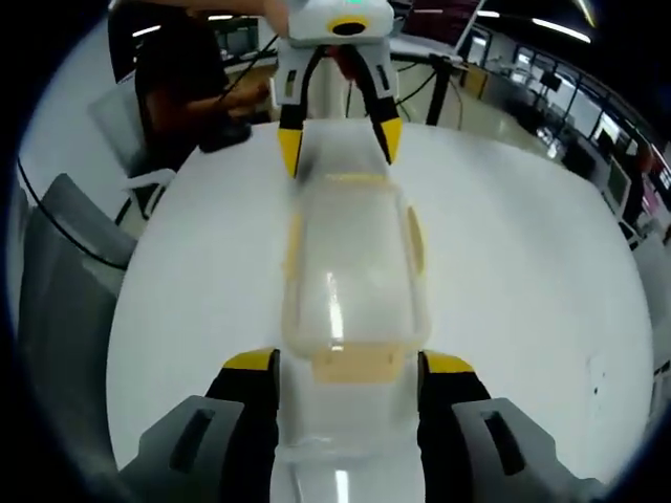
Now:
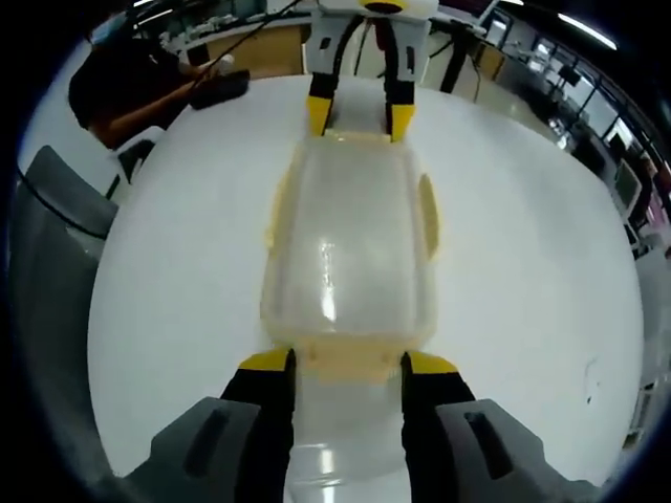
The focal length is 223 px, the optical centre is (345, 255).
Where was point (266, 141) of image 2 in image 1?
[273, 184]
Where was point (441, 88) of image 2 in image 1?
[427, 121]
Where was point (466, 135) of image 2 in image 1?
[449, 163]
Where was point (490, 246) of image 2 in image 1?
[475, 260]
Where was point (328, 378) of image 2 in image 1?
[338, 381]
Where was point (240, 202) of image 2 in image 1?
[254, 237]
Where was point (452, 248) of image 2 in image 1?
[440, 265]
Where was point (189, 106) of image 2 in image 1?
[197, 149]
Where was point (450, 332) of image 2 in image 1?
[444, 337]
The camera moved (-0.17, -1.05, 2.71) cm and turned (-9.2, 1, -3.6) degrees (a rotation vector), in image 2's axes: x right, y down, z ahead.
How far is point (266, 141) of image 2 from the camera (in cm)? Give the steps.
Same point in image 1: (273, 184)
Lens distortion: too large to triangulate
Depth ≈ 19.3 cm
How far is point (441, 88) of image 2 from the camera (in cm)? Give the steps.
Same point in image 1: (427, 121)
Lens distortion: too large to triangulate
Depth ≈ 44.5 cm
